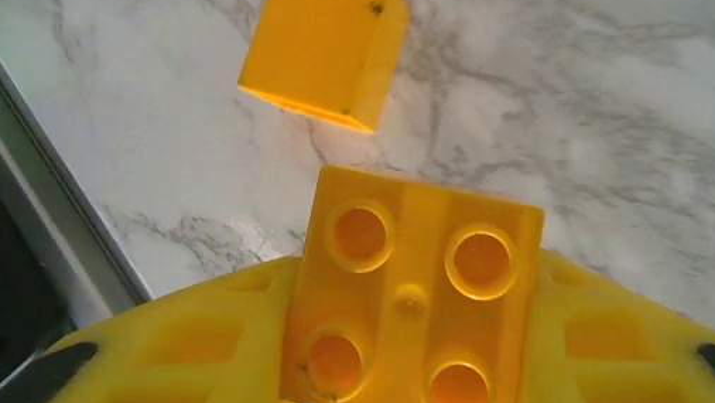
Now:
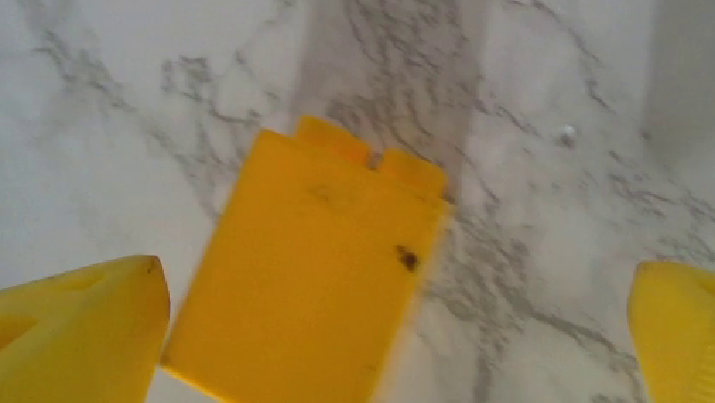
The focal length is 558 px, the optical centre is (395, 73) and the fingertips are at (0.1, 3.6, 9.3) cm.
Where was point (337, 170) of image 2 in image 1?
out of view
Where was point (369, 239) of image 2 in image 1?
[353, 1]
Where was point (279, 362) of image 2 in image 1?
[306, 73]
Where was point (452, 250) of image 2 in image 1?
[410, 43]
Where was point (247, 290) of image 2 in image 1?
[285, 38]
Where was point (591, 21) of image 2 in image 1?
out of view
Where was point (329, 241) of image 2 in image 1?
[330, 5]
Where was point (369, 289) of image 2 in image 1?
[355, 27]
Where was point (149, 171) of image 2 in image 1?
[204, 21]
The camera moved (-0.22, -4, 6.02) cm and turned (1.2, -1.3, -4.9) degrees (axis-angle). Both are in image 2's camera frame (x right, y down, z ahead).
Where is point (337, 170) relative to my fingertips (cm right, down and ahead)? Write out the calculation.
In image 1: out of view, so can't triangulate
Depth ≈ 8.4 cm
Right of the camera = (x − centre x) × depth / focal length = (337 − 395) × 8.4 / 558 = -0.9 cm
Down from the camera = (y − centre y) × depth / focal length = (170 − 73) × 8.4 / 558 = 1.5 cm
Offset = (right, down, depth) − fingertips = (-0.9, 1.5, 8.4) − (0.1, 3.6, 9.3) = (-1.0, -2.1, -0.9) cm
Between the fingers? no
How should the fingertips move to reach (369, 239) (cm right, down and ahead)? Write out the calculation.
In image 1: (353, 1)
Lens distortion: small
Corrected for the turn = (353, 1) rotated by (-1.2, 1.3, 4.9) degrees = (372, 10)
Shift in y = 10 − 239 = -229 px
Pixels from centre = 10 − 73 = -63 px
Depth = (focal length × move down − pixels from centre × move ahead) / shift = (558 × (-4) − (-63) × 6.02) / (-229) = (-2232 − (-379.26)) / (-229) = -1852.74 / (-229) = 8.1 cm
Right of the camera = (x − centre x) × depth / focal length = (369 − 395) × 8.1 / 558 = -0.4 cm
Down from the camera = (y − centre y) × depth / focal length = (239 − 73) × 8.1 / 558 = 2.4 cm
Offset = (right, down, depth) − fingertips = (-0.4, 2.4, 8.1) − (0.1, 3.6, 9.3) = (-0.5, -1.2, -1.2) cm
Between the fingers? maybe
